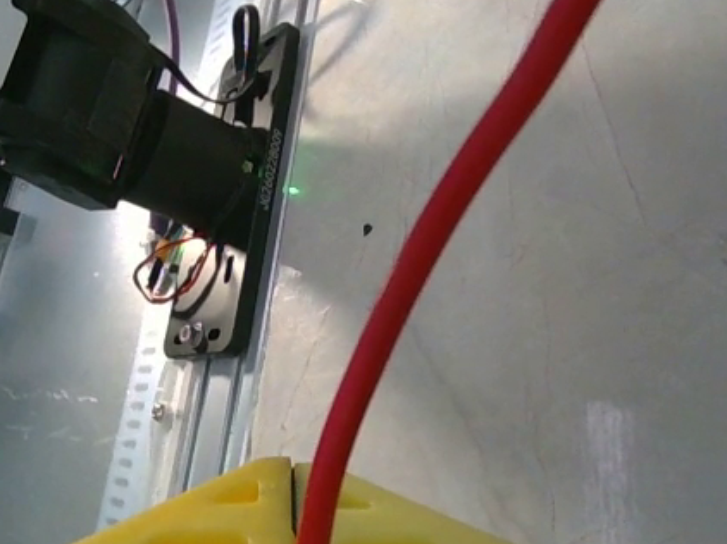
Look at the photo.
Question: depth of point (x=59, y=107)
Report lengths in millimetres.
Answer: 271

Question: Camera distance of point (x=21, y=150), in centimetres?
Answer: 27.5

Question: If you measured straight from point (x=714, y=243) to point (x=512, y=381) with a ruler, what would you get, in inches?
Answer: 2.7

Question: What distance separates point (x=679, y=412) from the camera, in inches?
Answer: 7.2

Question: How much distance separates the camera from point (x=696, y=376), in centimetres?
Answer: 18.4

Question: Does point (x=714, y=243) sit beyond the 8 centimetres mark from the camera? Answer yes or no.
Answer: yes

